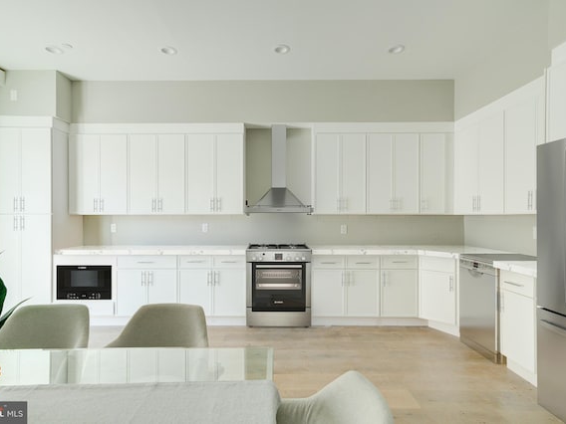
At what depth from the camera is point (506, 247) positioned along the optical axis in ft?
13.2

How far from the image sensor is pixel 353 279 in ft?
14.5

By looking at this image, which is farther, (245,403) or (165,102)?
(165,102)

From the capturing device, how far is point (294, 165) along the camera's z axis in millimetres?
5007

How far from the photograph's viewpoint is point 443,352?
360 centimetres

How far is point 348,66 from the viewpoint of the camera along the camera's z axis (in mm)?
4284

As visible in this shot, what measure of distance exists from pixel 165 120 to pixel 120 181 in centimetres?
101

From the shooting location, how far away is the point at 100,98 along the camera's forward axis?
4.66 meters

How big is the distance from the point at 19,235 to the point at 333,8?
435 centimetres

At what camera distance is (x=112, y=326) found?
4.38m

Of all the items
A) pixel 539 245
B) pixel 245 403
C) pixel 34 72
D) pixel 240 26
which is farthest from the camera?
pixel 34 72

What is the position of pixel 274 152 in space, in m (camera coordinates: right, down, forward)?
(-0.12, -0.81, 4.77)

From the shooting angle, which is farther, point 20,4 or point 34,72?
point 34,72

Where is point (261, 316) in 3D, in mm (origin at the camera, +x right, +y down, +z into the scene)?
(-266, 1286, 4328)

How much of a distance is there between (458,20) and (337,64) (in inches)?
53.4

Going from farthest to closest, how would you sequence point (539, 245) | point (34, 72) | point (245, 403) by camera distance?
point (34, 72), point (539, 245), point (245, 403)

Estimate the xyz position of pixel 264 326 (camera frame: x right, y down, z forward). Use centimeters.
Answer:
(-23, 143, 434)

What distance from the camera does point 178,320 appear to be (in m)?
2.17

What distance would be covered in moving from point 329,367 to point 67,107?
449 centimetres

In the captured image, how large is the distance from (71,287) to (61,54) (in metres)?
2.74

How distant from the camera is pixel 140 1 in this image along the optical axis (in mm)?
2929

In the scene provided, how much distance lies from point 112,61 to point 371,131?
3305mm

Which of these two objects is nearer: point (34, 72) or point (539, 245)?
point (539, 245)
